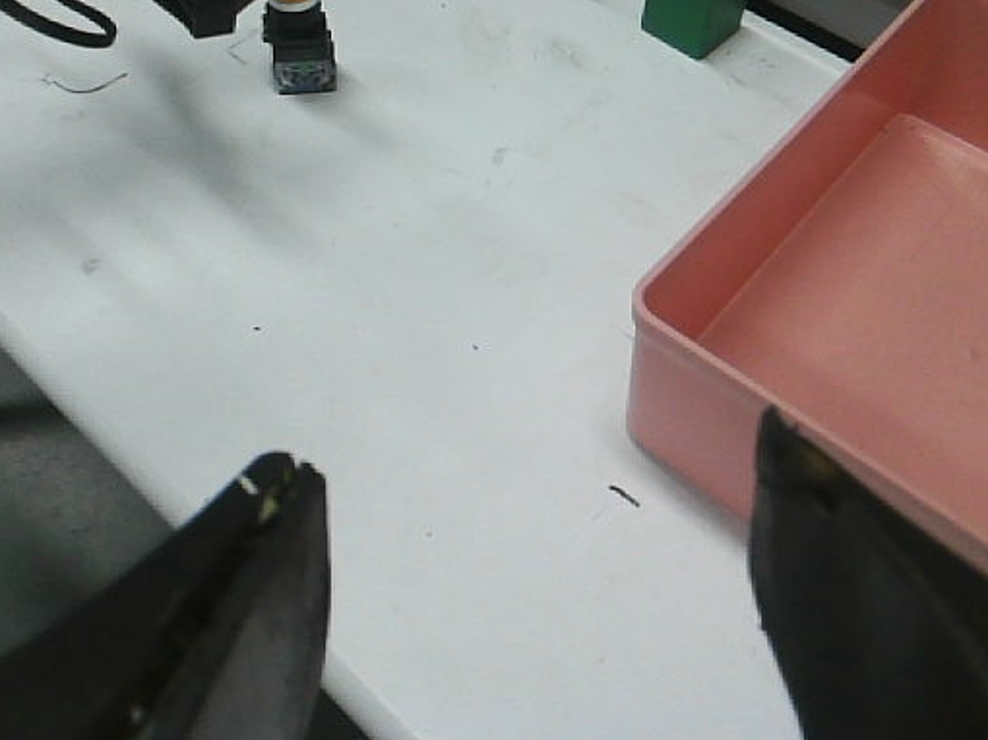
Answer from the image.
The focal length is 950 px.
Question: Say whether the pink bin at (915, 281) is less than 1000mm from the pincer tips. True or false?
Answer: True

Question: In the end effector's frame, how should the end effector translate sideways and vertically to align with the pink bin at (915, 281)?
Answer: Right 205mm; down 119mm

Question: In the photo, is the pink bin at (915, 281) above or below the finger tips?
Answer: Above

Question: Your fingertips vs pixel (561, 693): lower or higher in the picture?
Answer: Higher

